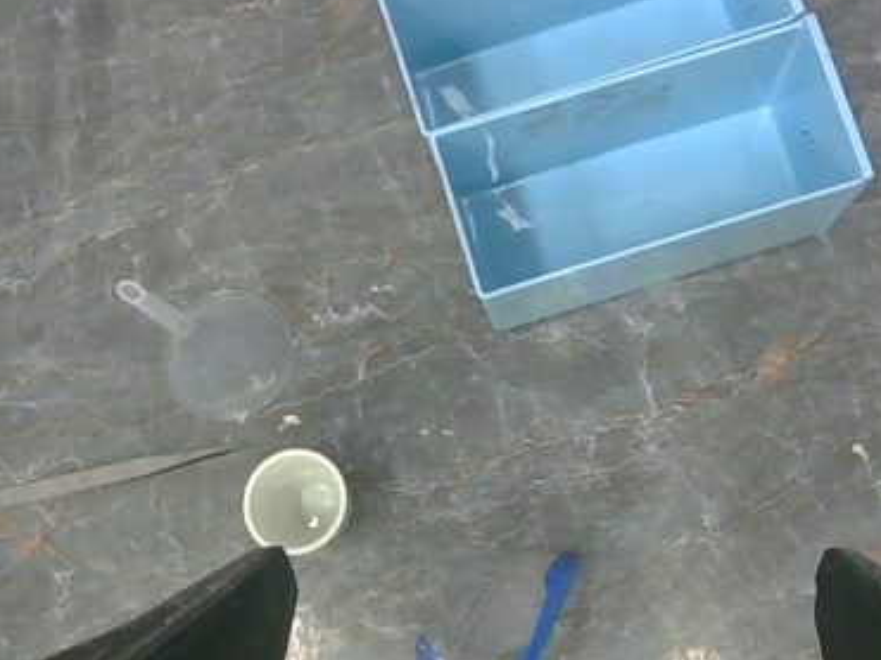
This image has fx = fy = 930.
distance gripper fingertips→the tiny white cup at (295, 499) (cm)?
29.2 cm

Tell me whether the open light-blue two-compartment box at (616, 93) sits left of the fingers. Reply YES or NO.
NO

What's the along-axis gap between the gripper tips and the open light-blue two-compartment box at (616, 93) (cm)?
29.0 cm

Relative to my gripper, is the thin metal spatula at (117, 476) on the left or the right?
left

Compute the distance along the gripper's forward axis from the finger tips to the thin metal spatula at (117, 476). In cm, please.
19.3 cm

